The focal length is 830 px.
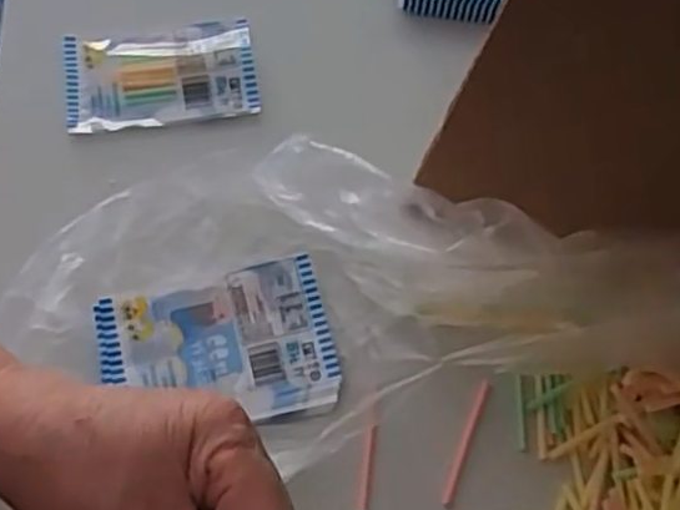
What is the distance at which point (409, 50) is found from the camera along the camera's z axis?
1.692ft

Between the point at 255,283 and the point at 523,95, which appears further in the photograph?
the point at 255,283

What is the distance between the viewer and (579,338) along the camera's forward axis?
0.343 m

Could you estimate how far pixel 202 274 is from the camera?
41.4 centimetres

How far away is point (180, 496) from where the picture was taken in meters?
0.286

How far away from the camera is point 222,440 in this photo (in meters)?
0.290

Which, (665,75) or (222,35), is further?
(222,35)

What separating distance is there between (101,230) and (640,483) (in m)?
0.282

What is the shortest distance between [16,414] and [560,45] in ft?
0.731

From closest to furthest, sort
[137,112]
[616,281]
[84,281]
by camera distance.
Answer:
[616,281]
[84,281]
[137,112]

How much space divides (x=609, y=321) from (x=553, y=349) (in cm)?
2.6

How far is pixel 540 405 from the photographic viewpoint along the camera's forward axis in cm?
40.4

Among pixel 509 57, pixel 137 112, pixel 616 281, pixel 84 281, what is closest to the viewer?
pixel 509 57

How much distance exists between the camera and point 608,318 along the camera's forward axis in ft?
1.110

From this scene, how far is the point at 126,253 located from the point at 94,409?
0.142 metres

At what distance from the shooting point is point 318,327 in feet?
1.337

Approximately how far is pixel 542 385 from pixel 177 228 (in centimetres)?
19.8

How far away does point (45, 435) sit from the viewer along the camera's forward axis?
281 mm

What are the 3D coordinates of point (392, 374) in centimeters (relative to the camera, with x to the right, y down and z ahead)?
(2.4, 5.5, 38.5)

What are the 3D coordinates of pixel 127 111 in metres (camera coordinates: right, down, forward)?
(-0.116, -0.078, 0.448)

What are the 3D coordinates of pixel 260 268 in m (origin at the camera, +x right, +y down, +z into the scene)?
(-0.040, 0.007, 0.415)
